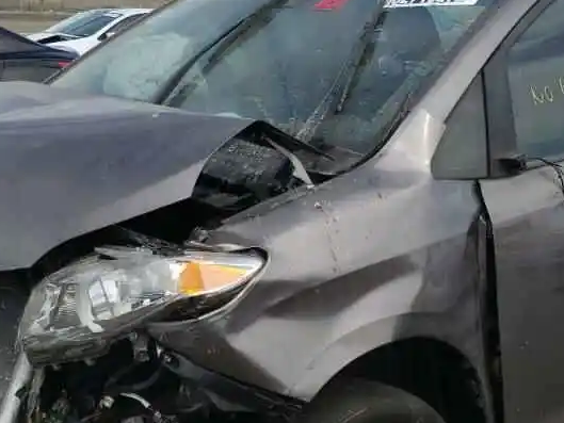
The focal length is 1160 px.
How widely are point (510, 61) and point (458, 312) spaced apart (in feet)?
2.62

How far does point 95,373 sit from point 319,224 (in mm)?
666

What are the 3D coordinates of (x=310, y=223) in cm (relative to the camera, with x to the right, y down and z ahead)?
(7, 3, 285)

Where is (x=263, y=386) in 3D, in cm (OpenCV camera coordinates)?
(-4, 41, 271)

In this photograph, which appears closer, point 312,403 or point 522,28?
point 312,403

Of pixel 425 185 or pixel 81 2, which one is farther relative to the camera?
pixel 81 2

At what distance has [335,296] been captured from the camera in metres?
2.85

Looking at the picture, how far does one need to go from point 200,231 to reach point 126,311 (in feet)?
0.93

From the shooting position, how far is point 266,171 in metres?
3.02

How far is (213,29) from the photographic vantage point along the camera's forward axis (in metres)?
4.07

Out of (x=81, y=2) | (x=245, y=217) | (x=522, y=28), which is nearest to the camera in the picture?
(x=245, y=217)

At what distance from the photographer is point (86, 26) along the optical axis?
1629cm

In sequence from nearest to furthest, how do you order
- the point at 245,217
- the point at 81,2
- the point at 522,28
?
1. the point at 245,217
2. the point at 522,28
3. the point at 81,2

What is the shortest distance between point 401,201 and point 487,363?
0.55 m

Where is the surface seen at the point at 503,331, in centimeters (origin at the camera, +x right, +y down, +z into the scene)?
(62, 34, 319)

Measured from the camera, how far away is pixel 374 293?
115 inches

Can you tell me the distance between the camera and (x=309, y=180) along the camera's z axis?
9.89ft

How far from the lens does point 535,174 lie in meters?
3.33

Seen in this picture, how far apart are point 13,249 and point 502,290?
131 cm

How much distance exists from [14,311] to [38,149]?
44 cm

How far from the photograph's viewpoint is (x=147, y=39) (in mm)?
4279

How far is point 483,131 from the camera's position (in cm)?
327
